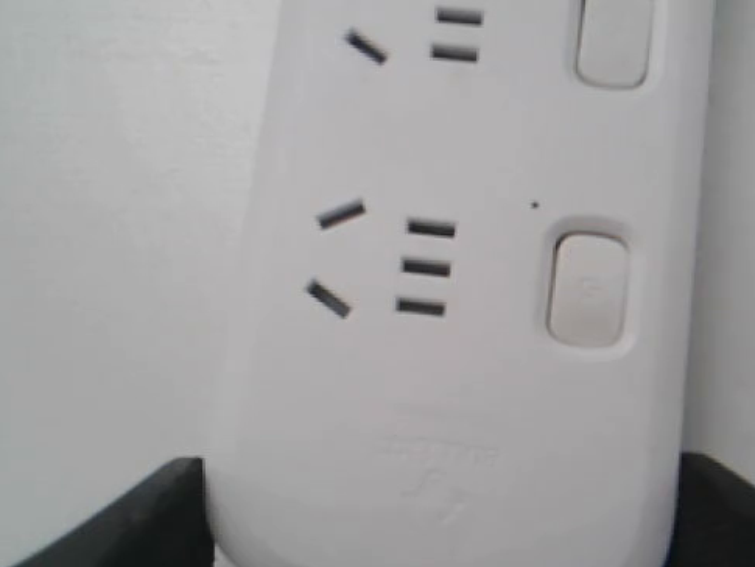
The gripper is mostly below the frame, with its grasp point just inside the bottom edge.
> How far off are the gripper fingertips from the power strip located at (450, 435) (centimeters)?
2.4 cm
